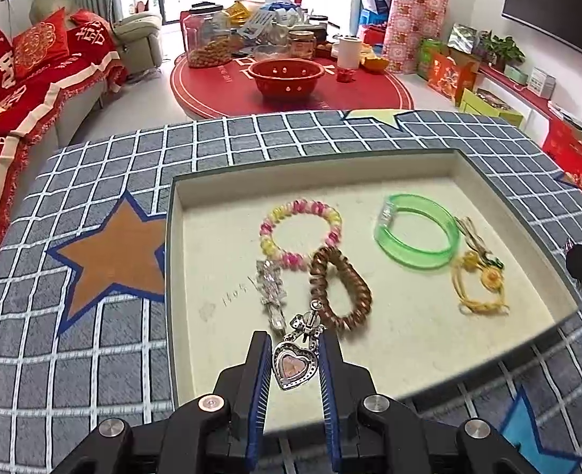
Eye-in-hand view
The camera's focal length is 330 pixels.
Query: The silver heart pendant seen at (292, 366) — depth?
Result: About 120 millimeters.
Query: Which object lies further away from the lens, the cream-lined tray seen at (207, 370) or the surface at (288, 180)?
Result: The surface at (288, 180).
Query: Which object, the surface at (339, 26) or the silver clip seen at (271, 288), has more distance to the camera?
Result: The surface at (339, 26).
Query: What's the distance to the surface at (491, 386) from the camera position?
Result: About 173 millimeters.
Query: Which of the surface at (403, 379) or the surface at (220, 290) is the shorter distance from the camera?
Result: The surface at (403, 379).
Query: What's the distance between the surface at (181, 249) and the silver clip seen at (271, 288)?
Result: About 81 millimeters.
Query: Not the pixel distance, the real one: how far is the cream-lined tray seen at (207, 370) from the silver heart pendant seen at (292, 366)?
Result: About 88 millimeters.
Query: In this picture, how far from the camera is the surface at (181, 249)?
Result: About 245 millimeters.
